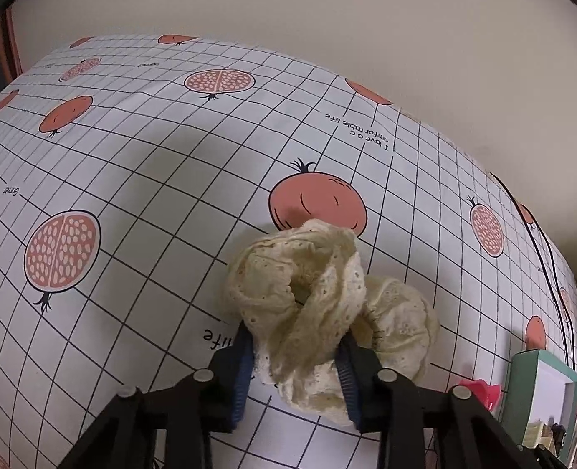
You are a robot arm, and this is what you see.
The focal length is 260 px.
Question: checking depth order, point [117, 287] or the spot near [146, 175] nearer the camera? Reply in plain English.
Answer: The nearer to the camera, of point [117, 287] and the spot near [146, 175], is point [117, 287].

Question: depth from camera for point [187, 196]
Reply in plain English.
Answer: Point [187, 196] is at a depth of 6.1in.

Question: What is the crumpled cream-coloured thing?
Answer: It is a piece of cloth.

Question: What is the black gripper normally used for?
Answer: Grasping and picking up objects.

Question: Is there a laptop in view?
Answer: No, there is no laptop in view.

